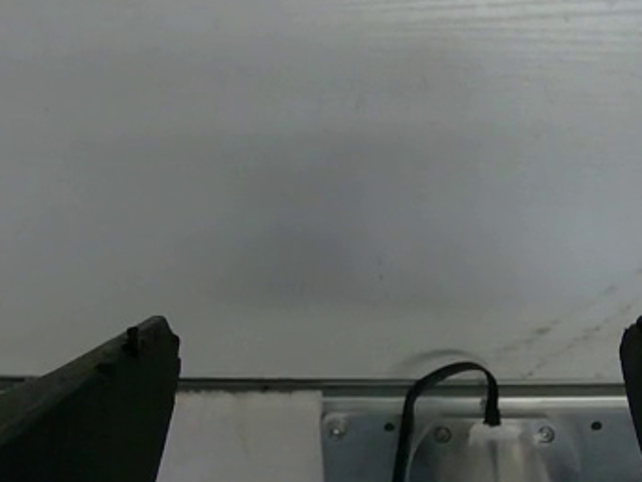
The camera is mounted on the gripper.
- depth from camera for pixel (x=586, y=53)
No need to be exact. Tell me briefly.
- Pixel (x=586, y=53) has a depth from the camera of 36cm.
- How far does the camera sit from pixel (x=508, y=131)? No need to be exact. Tell me briefly.
- Pixel (x=508, y=131) sits 38cm from the camera.
- How far is pixel (x=49, y=283) from where the picture was taken? No need to be exact. Tell me briefly.
- Seen from the camera, pixel (x=49, y=283) lies at a depth of 44cm.
- What distance is there between pixel (x=379, y=469) and pixel (x=551, y=340)? No need to be exact. Tell me briefly.
- Pixel (x=379, y=469) and pixel (x=551, y=340) are 12cm apart.
- Please report how much more distance separates the camera from pixel (x=133, y=297) than from pixel (x=114, y=426). No need to be exact. Tell me briefly.
- Along the optical axis, pixel (x=133, y=297) is offset behind pixel (x=114, y=426) by 31cm.
- Let me know the depth of pixel (x=551, y=340). No need to be exact. Tell me briefly.
- Relative to the camera, pixel (x=551, y=340) sits at a depth of 41cm.
- How far off is pixel (x=379, y=469) from whoever took this picture? No need to be exact. Tell me briefly.
- In this image, the depth of pixel (x=379, y=469) is roughly 42cm.
- How far do you reckon pixel (x=114, y=426) is from pixel (x=133, y=297)? No need to be exact. Tell me briefly.
- Pixel (x=114, y=426) and pixel (x=133, y=297) are 32cm apart.
